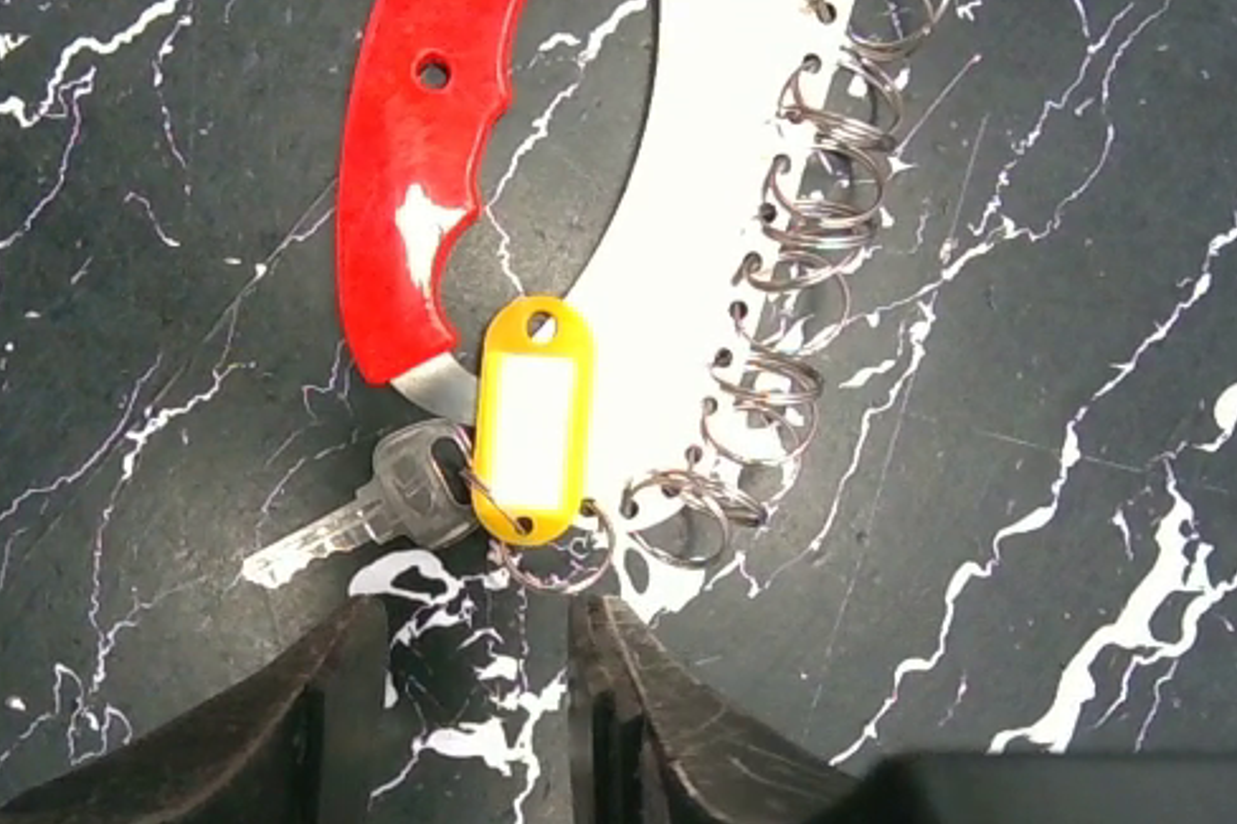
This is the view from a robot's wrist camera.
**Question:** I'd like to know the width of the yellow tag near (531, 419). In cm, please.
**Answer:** 2.2 cm

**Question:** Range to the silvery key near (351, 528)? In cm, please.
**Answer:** Its depth is about 20.2 cm.

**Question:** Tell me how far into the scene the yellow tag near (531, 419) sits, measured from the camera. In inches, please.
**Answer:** The yellow tag near (531, 419) sits about 7.5 in away.

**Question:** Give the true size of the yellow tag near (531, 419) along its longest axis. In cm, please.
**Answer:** Around 4.8 cm long.

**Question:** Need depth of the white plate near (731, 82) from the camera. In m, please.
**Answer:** That's 0.195 m.

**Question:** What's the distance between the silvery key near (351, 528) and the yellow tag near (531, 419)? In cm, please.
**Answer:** My estimate is 4.3 cm.

